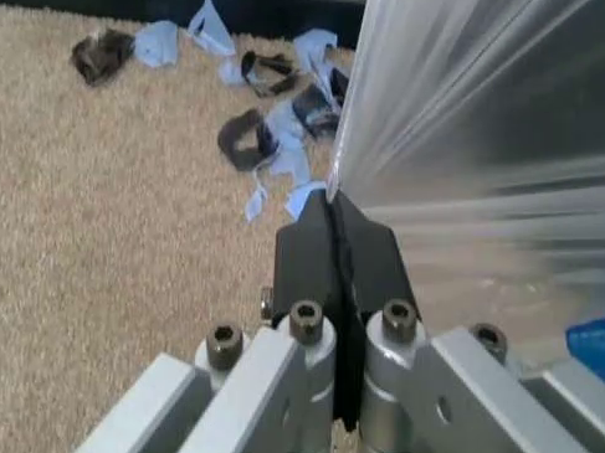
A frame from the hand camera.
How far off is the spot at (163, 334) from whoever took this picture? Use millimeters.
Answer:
308 millimeters
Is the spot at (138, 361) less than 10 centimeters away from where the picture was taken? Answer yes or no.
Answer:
no
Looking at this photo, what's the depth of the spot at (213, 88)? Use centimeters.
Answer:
43.0 centimeters
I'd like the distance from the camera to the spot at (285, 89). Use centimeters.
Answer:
43.7 centimeters
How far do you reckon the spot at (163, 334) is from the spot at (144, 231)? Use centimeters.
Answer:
7.6 centimeters
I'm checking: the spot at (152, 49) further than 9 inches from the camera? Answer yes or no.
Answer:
yes
